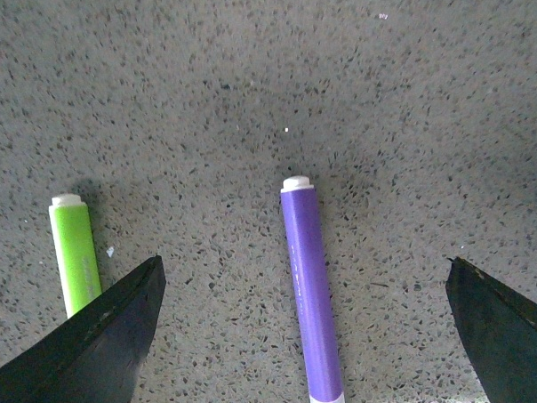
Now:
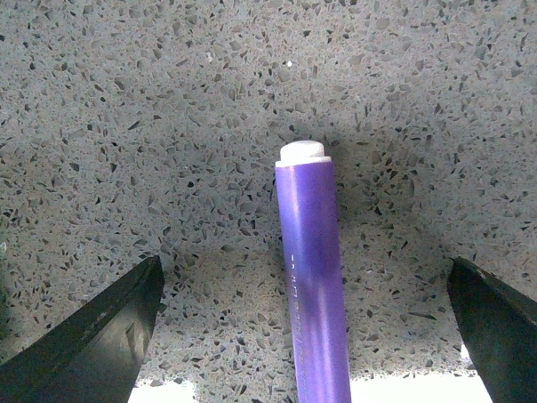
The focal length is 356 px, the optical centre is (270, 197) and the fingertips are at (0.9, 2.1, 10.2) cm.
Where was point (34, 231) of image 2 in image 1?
[131, 239]
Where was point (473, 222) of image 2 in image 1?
[407, 223]
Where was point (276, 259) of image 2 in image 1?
[283, 251]
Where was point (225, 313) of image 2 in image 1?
[252, 287]
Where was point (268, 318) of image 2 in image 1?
[280, 290]
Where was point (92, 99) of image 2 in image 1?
[167, 156]
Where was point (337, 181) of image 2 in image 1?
[319, 200]
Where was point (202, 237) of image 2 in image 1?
[236, 238]
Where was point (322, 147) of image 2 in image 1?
[308, 179]
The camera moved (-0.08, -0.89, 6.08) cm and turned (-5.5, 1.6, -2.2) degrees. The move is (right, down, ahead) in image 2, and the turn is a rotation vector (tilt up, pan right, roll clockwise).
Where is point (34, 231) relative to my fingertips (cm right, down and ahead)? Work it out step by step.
Same point in image 1: (131, 239)
Lens distortion: small
Corrected for the turn = (131, 239) rotated by (5.5, -1.6, 2.2) degrees = (119, 199)
Shift in x = 119 - 34 = 85 px
Pixels from centre = 119 - 270 = -151 px
Depth = (focal length × move right - pixels from centre × move ahead) / shift = (356 × (-0.08) - (-151) × 6.08) / 85 = (-28.48 - (-918.08)) / 85 = 889.6 / 85 = 10.5 cm
Right of the camera = (x - centre x) × depth / focal length = (34 - 270) × 10.5 / 356 = -7.0 cm
Down from the camera = (y - centre y) × depth / focal length = (231 - 197) × 10.5 / 356 = 1.0 cm
From the fingertips = (right, down, depth) - fingertips = (-7.0, 1.0, 10.5) - (0.9, 2.1, 10.2) = (-7.9, -1.1, 0.3) cm
Is that point where the fingertips would close? no
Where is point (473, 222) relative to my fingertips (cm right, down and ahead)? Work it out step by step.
Same point in image 1: (407, 223)
Lens distortion: small
Corrected for the turn = (407, 223) rotated by (5.5, -1.6, 2.2) degrees = (395, 194)
Shift in x = 395 - 473 = -78 px
Pixels from centre = 395 - 270 = 125 px
Depth = (focal length × move right - pixels from centre × move ahead) / shift = (356 × (-0.08) - 125 × 6.08) / (-78) = (-28.48 - 760) / (-78) = -788.48 / (-78) = 10.1 cm
Right of the camera = (x - centre x) × depth / focal length = (473 - 270) × 10.1 / 356 = 5.8 cm
Down from the camera = (y - centre y) × depth / focal length = (222 - 197) × 10.1 / 356 = 0.7 cm
From the fingertips = (right, down, depth) - fingertips = (5.8, 0.7, 10.1) - (0.9, 2.1, 10.2) = (4.9, -1.4, -0.1) cm
Is that point where the fingertips would close? maybe
